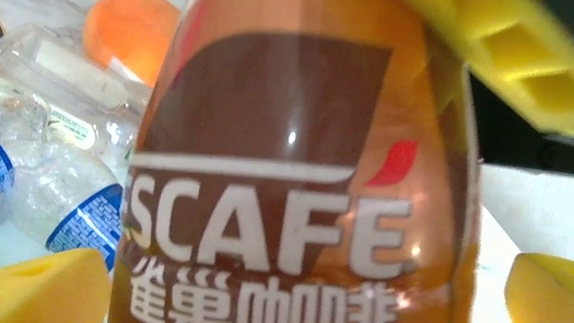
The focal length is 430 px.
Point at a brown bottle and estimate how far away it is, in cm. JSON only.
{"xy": [293, 208], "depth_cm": 5.7}
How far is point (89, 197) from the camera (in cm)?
25.6
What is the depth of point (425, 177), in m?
0.062
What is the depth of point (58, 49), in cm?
32.7
